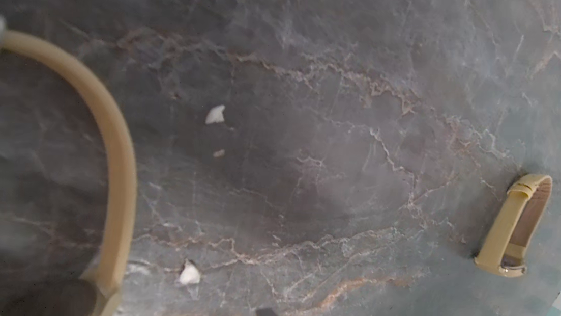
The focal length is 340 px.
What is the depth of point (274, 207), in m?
0.14
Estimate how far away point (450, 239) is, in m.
0.24
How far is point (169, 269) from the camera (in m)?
0.12
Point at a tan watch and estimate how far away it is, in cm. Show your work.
Pixel: (499, 258)
Edges: (497, 274), (530, 174)
Size in the image = √((530 − 497)² + (274 − 174)²) = 105 px
Actual size ≈ 8.0 cm
Depth = focal length × actual size / size in the image = 340 × 8.0 / 105 = 25.9 cm
